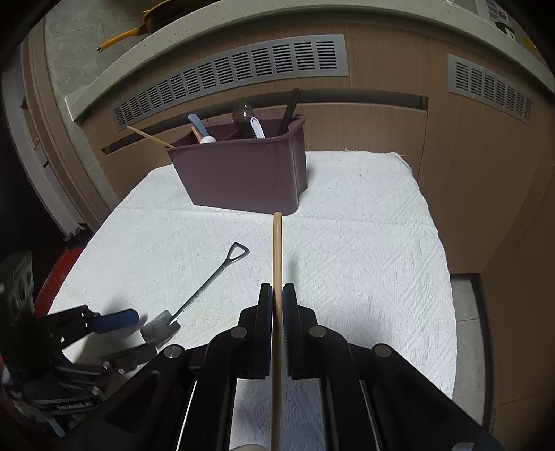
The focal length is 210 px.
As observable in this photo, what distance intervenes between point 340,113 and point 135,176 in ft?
1.978

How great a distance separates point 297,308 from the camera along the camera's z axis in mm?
97

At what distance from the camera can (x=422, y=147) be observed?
32.2 centimetres

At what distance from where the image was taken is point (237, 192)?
0.887ft

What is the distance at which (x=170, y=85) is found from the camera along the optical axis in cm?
33.2

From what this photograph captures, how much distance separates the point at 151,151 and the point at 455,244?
0.901 meters

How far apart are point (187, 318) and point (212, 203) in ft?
0.576

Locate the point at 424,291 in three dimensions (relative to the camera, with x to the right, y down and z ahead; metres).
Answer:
(0.139, 0.053, 0.159)

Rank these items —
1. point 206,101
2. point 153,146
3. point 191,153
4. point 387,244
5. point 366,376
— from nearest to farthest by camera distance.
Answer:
point 366,376
point 387,244
point 191,153
point 206,101
point 153,146

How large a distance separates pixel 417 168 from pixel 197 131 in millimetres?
423

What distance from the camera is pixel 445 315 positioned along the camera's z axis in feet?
0.445

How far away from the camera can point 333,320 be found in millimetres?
167

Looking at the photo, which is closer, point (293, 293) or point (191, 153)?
point (293, 293)

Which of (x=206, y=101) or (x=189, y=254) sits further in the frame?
(x=206, y=101)

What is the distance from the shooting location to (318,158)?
366mm

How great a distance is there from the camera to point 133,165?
519 mm

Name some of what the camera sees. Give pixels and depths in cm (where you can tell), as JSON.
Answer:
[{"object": "floor", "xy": [464, 329]}, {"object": "towel-covered table", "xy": [364, 225], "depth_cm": 23.4}, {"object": "maroon utensil caddy", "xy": [242, 173], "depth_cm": 24.4}, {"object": "long wooden stick", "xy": [277, 263]}]

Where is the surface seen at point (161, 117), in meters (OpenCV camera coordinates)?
(-0.269, -0.277, 0.393)
